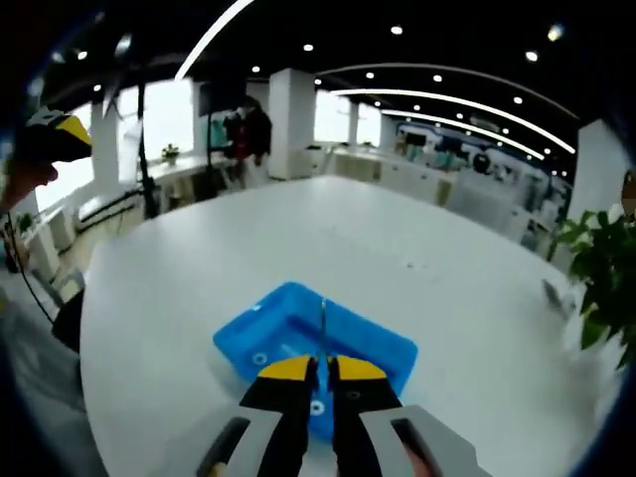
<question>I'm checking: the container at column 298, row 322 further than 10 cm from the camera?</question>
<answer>Yep</answer>
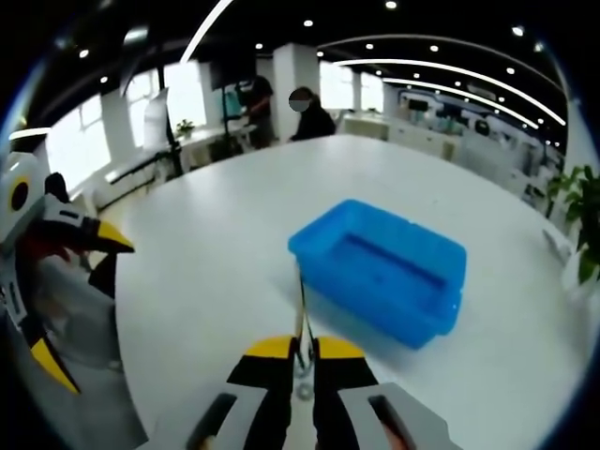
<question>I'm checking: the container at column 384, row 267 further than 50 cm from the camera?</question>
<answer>Nope</answer>
